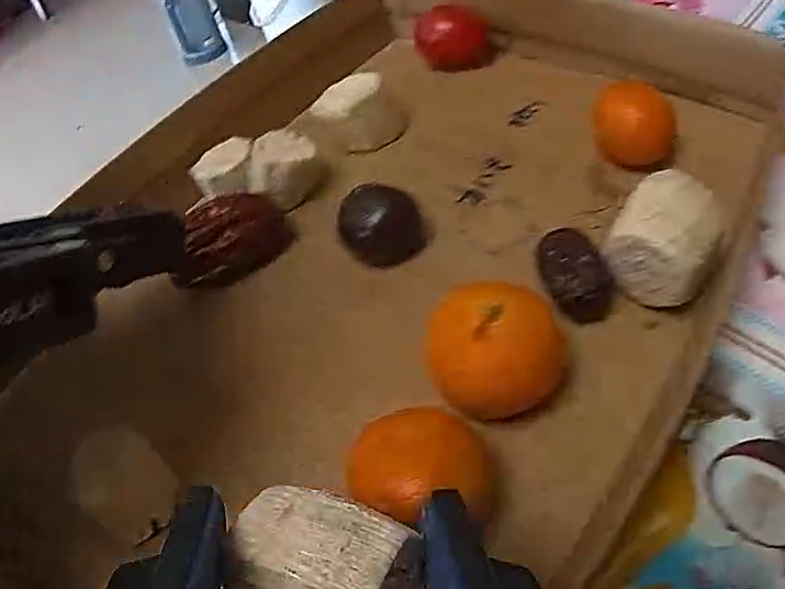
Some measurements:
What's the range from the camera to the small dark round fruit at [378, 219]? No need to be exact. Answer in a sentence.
In this image, the depth of the small dark round fruit at [378, 219] is roughly 208 mm.
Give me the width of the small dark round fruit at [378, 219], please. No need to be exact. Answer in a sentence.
The width of the small dark round fruit at [378, 219] is 26 mm.
